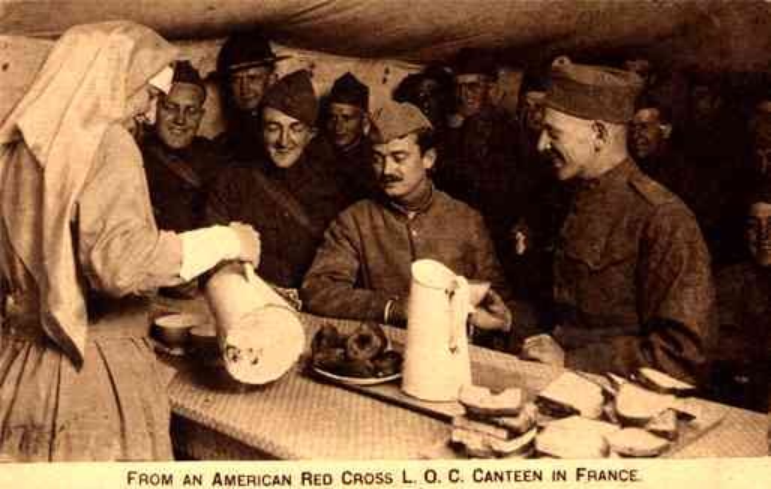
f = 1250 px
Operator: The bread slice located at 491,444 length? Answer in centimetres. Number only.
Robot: 16
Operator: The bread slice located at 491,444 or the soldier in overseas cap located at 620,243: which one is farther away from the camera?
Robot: soldier in overseas cap
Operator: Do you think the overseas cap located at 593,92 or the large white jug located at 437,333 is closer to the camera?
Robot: large white jug
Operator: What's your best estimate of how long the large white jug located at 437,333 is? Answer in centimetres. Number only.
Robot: 30
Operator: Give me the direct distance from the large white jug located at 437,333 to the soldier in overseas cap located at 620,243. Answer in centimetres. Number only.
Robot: 72
